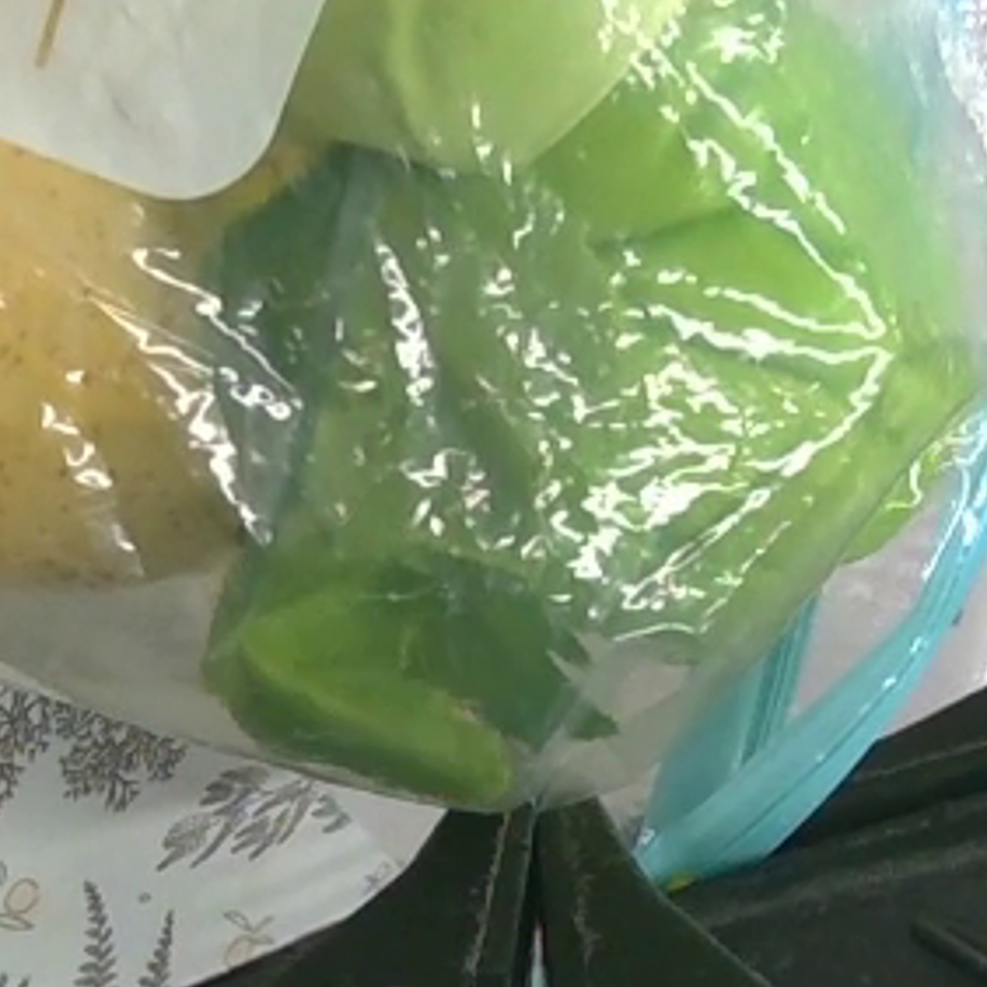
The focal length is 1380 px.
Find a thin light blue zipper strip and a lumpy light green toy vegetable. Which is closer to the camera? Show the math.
Thin light blue zipper strip: pixel (740, 796), depth: about 14.9 cm
Lumpy light green toy vegetable: pixel (568, 414), depth: about 10.7 cm
Depths: 10.7 < 14.9
Answer: lumpy light green toy vegetable
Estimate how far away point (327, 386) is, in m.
0.10
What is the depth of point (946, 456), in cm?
13.2
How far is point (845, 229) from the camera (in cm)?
11.4
